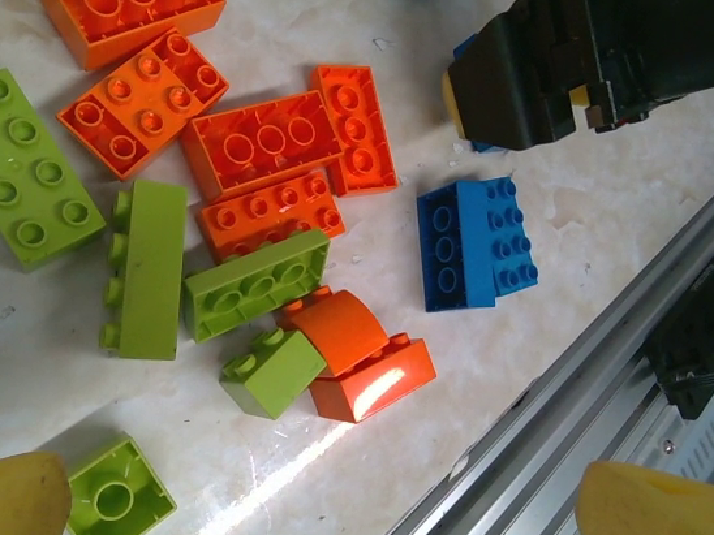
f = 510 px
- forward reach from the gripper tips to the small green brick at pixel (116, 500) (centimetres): 6
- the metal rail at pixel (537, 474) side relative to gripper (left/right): right
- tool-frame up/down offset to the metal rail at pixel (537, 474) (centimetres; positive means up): -15
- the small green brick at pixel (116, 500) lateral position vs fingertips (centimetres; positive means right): -7
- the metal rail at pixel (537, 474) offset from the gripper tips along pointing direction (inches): 6
